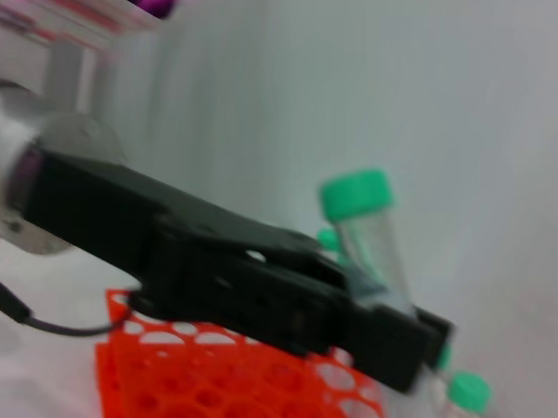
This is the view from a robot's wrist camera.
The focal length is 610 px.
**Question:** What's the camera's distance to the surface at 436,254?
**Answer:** Estimated at 56.2 cm.

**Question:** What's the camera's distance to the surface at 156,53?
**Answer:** Estimated at 109.7 cm.

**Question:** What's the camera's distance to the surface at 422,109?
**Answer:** Estimated at 57.9 cm.

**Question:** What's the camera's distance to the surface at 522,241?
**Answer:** Estimated at 48.4 cm.

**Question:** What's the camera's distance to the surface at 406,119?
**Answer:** Estimated at 59.6 cm.

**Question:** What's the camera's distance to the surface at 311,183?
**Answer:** Estimated at 73.1 cm.

